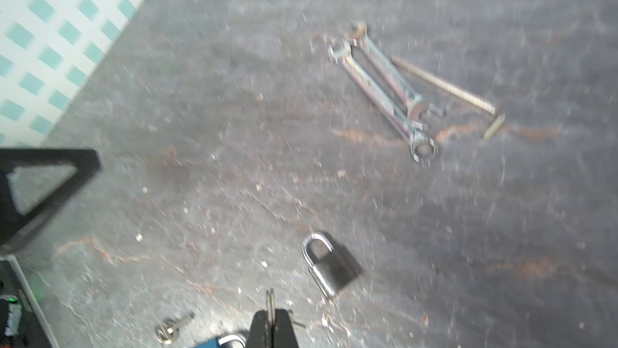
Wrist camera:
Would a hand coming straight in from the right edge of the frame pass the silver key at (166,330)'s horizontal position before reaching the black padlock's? no
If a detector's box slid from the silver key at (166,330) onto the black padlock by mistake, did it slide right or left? right
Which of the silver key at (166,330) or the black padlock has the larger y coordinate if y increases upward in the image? the black padlock
